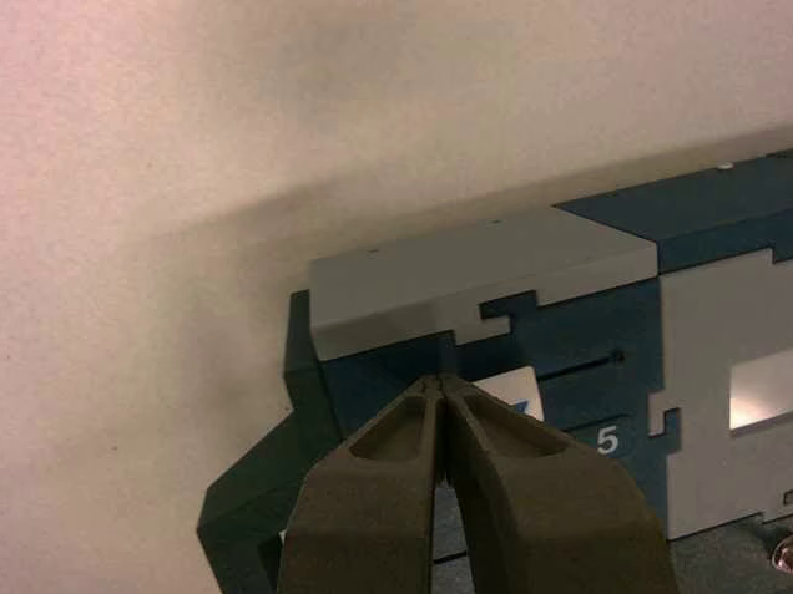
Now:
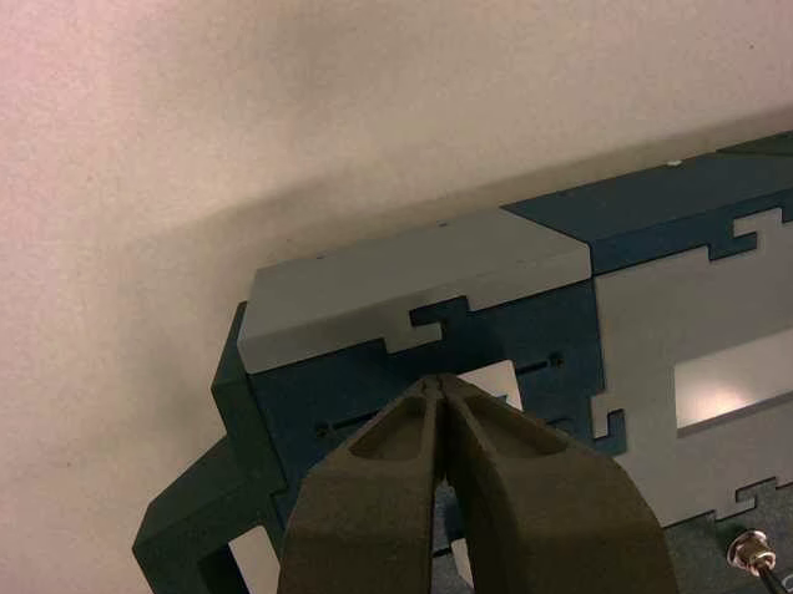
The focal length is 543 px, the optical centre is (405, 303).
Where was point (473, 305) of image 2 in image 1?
[542, 300]
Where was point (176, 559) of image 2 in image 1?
[238, 542]
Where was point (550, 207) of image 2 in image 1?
[605, 206]
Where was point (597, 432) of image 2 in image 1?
[653, 430]
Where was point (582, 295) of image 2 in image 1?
[648, 293]
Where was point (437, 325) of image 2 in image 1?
[505, 318]
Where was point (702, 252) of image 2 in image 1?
[766, 253]
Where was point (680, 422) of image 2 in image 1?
[733, 423]
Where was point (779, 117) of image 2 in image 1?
out of view
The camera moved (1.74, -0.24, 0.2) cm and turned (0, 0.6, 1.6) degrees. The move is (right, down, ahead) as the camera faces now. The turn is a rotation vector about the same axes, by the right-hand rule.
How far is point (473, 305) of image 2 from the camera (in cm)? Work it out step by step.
Match in image 1: (542, 300)
Lens distortion: small
Corrected for the turn = (542, 300) rotated by (0, -0.6, -1.6) degrees = (536, 296)
Parallax in x = 536 − 473 = 63 px
Pixels from centre = 536 − 405 = 131 px
Depth = (focal length × move right − pixels from centre × move ahead) / parallax = (543 × 1.74 − 131 × 0.2) / 63 = (944.82 − 26.2) / 63 = 918.62 / 63 = 14.6 cm
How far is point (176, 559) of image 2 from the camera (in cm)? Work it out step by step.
Match in image 1: (238, 542)
Lens distortion: small
Corrected for the turn = (238, 542) rotated by (0, -0.6, -1.6) degrees = (239, 547)
Parallax in x = 239 − 176 = 63 px
Pixels from centre = 239 − 405 = -166 px
Depth = (focal length × move right − pixels from centre × move ahead) / parallax = (543 × 1.74 − (-166) × 0.2) / 63 = (944.82 − (-33.2)) / 63 = 978.02 / 63 = 15.5 cm
